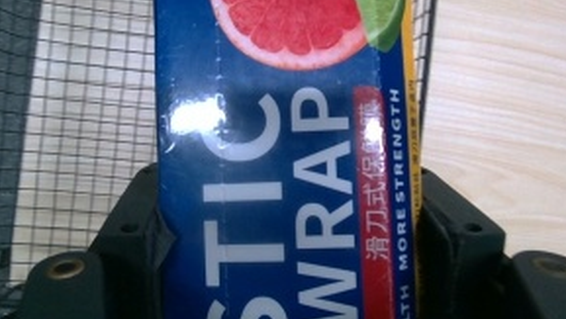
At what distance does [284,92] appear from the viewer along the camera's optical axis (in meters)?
0.08

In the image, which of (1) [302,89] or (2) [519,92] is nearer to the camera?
(1) [302,89]

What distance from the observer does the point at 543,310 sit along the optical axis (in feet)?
0.20

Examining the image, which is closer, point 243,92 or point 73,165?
point 243,92

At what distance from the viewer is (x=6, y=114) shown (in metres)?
0.79

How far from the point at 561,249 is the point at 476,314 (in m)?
0.39

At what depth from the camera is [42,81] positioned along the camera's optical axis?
0.31m

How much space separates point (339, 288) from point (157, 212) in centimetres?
3.6

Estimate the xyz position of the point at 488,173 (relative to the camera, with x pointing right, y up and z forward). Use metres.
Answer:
(0.174, -0.012, 0.383)

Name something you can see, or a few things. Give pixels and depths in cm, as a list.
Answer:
- box (283, 155): 7.9 cm

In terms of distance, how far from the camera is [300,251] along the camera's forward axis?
0.254ft

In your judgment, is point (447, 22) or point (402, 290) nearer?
point (402, 290)

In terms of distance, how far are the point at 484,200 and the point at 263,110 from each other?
35.4 cm

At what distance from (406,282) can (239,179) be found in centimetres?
3.5

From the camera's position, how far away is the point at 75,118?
318mm

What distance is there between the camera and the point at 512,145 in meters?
0.39

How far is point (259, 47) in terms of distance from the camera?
0.08 m

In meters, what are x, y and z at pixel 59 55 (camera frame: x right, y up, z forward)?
(-0.174, 0.081, 0.314)
